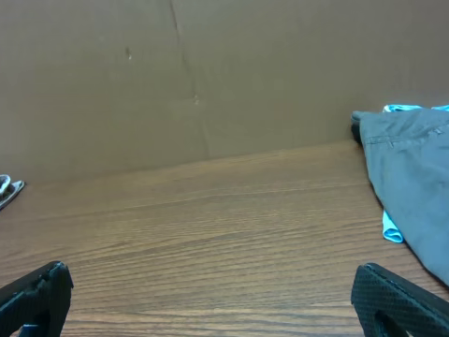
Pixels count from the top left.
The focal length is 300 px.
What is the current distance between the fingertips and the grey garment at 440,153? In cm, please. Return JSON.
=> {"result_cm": 43.4}
